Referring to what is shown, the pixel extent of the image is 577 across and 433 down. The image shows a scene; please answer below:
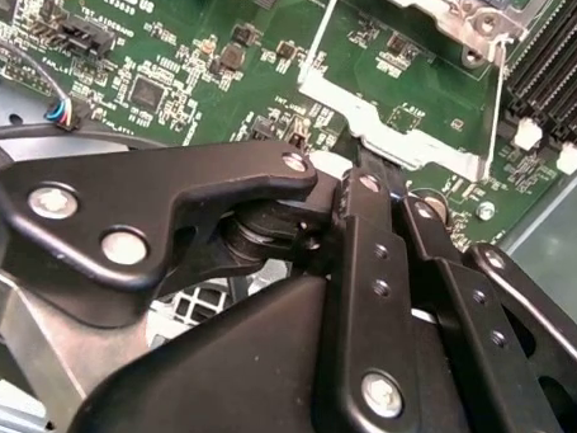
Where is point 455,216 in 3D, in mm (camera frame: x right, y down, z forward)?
(73, 0, 215)

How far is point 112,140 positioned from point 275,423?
0.16 metres

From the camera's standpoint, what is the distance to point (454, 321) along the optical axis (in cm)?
8.8

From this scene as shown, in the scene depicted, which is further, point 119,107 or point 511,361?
point 119,107

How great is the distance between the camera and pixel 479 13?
0.16m

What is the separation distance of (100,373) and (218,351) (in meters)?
0.01

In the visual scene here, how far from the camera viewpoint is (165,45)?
0.18 meters

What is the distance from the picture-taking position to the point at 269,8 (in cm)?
15.6

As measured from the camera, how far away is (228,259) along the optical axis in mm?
111

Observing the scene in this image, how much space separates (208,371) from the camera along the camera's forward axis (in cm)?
6.5

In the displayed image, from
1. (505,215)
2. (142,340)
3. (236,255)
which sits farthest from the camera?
(505,215)

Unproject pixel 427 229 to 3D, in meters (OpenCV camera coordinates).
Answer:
(0.034, 0.003, 0.119)

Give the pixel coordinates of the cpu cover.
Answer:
[400,145]

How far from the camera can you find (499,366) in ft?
0.26

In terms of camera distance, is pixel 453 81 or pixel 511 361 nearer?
pixel 511 361

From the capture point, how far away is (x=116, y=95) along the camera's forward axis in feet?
0.65

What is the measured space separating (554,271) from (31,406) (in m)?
0.19

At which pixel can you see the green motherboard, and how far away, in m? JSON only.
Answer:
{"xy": [155, 29], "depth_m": 0.181}
